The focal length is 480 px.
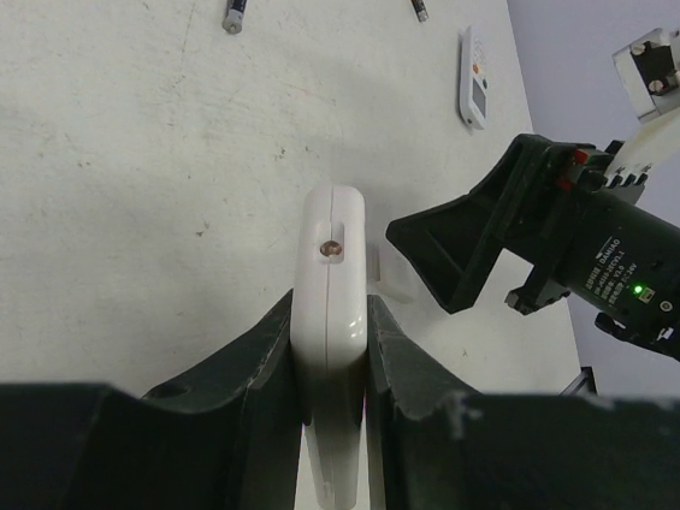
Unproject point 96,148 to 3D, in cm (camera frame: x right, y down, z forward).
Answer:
(-10.3, -4.5, 20.0)

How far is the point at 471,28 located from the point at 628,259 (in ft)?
1.49

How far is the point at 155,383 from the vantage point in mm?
203

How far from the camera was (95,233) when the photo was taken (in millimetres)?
194

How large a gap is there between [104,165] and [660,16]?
0.84 metres

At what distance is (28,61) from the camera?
0.18 m

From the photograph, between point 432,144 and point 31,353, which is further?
point 432,144

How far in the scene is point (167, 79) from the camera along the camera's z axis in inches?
9.21

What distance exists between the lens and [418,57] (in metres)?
0.48

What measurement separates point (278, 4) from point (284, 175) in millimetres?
122

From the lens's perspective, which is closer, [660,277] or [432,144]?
[660,277]

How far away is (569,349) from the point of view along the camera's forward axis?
2.423ft

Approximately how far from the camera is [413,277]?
380mm

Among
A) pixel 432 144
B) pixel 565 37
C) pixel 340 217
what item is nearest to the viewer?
pixel 340 217

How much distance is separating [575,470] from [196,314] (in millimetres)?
208

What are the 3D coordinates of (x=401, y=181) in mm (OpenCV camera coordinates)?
(52, -63, 402)

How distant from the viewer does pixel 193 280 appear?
8.89 inches

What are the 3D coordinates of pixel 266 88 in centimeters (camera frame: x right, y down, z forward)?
(-4.5, -10.2, 29.0)

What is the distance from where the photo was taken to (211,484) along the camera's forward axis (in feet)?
0.19

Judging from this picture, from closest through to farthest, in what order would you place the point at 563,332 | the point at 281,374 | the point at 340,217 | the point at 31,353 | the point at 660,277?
the point at 281,374
the point at 340,217
the point at 31,353
the point at 660,277
the point at 563,332

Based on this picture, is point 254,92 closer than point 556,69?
Yes

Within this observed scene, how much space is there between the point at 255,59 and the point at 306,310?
0.754 ft
